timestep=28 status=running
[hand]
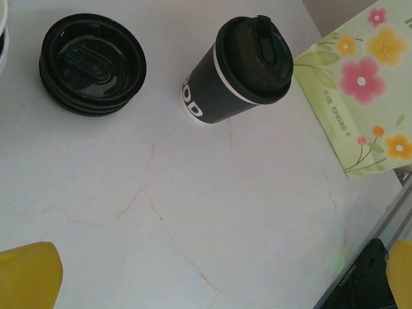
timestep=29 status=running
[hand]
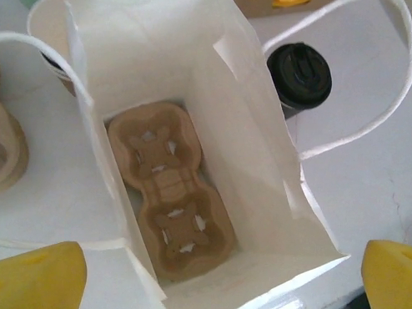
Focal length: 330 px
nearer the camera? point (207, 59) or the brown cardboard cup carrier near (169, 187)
point (207, 59)

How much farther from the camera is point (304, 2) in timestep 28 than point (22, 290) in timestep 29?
58.2 centimetres

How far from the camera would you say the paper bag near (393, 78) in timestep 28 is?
~40.5 centimetres

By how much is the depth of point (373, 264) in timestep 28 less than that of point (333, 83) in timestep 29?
8.2 centimetres

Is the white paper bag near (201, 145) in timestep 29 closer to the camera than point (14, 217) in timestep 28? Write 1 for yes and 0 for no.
0

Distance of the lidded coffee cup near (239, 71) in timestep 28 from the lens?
~28.8 centimetres

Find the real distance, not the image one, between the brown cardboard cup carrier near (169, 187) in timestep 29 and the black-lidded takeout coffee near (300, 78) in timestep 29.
~20.4 centimetres

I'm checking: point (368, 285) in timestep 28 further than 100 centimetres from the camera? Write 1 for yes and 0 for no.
0

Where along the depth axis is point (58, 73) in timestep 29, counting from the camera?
~35.6 centimetres

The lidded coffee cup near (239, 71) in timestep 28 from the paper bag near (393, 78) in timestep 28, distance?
~24.2 centimetres

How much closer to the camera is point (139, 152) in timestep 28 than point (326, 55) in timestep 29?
21.9 centimetres

